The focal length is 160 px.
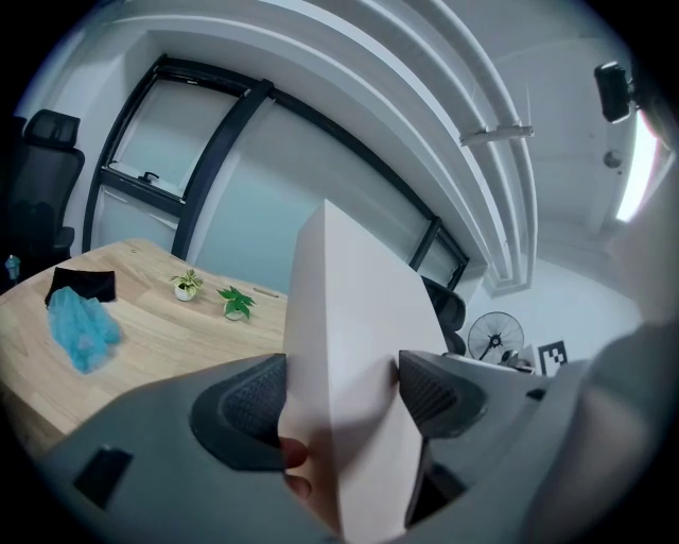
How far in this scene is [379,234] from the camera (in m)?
1.236

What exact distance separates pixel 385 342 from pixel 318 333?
0.151 ft

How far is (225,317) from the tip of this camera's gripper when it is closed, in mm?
476

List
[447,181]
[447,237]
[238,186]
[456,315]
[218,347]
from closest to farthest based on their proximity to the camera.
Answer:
[218,347]
[456,315]
[238,186]
[447,181]
[447,237]

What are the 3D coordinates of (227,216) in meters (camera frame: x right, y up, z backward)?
(-0.693, 0.344, -0.828)

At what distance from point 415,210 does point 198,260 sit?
1.703 m

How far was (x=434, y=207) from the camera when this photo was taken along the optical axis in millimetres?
1201

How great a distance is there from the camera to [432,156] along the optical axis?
80.5 cm

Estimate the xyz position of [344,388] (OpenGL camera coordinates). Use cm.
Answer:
(0.1, -5.4, -6.4)

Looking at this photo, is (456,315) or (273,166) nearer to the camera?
(456,315)

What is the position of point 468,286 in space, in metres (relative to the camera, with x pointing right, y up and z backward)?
(1.525, -0.168, -1.614)

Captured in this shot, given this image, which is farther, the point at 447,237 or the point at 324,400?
the point at 447,237

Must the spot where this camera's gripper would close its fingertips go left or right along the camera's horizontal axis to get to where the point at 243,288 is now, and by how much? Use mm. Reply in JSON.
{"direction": "left", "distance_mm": 424}

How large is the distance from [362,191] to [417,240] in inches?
27.54

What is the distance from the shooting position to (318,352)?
73mm

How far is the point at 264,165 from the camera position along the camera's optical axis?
0.808 meters

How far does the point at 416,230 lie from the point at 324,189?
0.895 meters

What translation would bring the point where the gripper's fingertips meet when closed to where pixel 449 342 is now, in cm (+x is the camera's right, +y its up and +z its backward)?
(45.3, -24.7, -46.2)

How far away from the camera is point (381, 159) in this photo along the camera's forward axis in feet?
3.224

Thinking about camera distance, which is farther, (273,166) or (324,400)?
(273,166)

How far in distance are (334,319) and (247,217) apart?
1045mm

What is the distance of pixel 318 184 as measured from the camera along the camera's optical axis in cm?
96.3

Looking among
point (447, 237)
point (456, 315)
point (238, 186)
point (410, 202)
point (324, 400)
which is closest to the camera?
point (324, 400)

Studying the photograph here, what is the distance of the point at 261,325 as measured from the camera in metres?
0.474

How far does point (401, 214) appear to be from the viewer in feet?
4.089

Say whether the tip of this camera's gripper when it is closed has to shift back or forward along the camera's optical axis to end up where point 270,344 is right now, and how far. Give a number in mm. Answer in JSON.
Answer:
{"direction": "forward", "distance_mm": 309}

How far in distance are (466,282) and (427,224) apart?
3.161 ft
